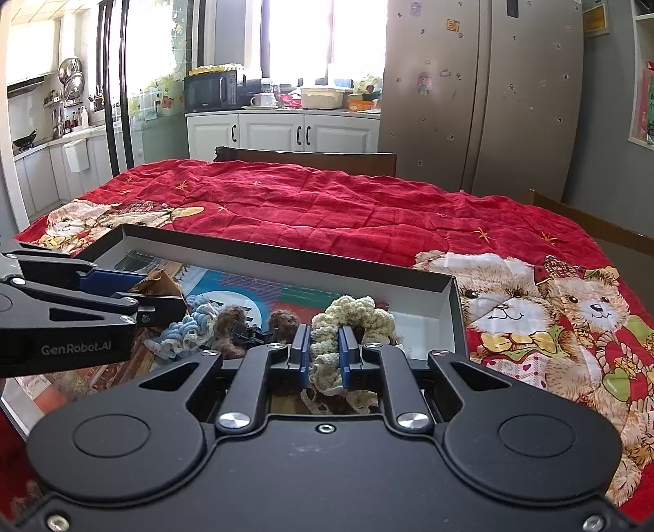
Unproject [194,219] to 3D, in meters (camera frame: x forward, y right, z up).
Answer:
(0.367, -0.168, 0.050)

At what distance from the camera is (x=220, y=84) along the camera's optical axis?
1.650m

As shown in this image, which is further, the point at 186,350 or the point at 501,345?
the point at 501,345

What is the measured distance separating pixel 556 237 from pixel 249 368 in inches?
17.74

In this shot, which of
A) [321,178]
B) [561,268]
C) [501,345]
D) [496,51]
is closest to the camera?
[501,345]

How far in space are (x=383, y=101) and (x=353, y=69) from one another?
87.7cm

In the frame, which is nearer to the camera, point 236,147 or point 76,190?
point 236,147

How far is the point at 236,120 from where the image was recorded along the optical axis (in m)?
1.736

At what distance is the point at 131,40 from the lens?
1.233m

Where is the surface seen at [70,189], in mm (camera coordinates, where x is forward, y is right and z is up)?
(2341, -2713, 733)

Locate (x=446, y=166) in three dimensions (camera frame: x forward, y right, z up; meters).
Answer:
(1.200, 0.522, 0.393)

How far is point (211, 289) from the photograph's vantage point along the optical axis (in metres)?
0.237

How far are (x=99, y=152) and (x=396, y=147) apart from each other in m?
2.400

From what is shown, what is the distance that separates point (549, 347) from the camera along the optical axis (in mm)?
189

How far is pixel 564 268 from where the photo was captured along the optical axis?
285 mm

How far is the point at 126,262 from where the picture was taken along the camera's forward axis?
0.261 meters

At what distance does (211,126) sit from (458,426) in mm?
2127

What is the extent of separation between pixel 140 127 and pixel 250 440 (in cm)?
218.6

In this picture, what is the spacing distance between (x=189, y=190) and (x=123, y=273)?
1.048 ft

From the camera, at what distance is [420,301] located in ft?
0.715

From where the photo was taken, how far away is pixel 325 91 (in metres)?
1.652

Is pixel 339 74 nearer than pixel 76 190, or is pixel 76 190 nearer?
pixel 339 74

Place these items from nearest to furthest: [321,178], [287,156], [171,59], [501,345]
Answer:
[501,345]
[321,178]
[287,156]
[171,59]
